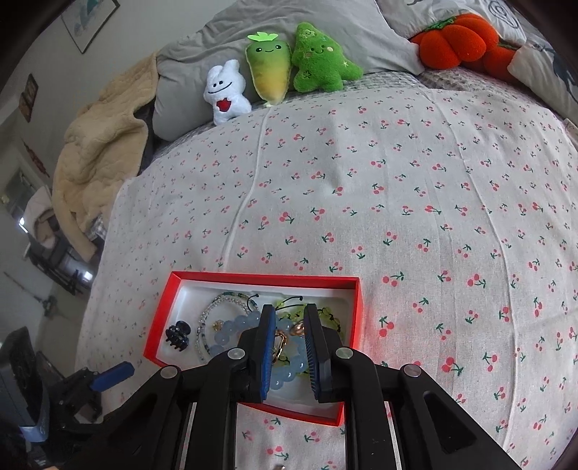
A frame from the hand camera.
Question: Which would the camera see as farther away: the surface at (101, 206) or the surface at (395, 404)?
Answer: The surface at (101, 206) is the farther one.

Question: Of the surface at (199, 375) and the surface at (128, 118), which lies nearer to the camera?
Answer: The closer one is the surface at (199, 375).

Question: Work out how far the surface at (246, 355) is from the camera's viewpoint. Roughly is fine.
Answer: That's 8 cm.

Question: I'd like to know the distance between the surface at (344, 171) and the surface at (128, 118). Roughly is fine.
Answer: It's about 74 cm.

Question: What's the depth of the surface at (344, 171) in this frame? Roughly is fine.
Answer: Maybe 25 cm.

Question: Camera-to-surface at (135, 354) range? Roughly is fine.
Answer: That's 23 cm.

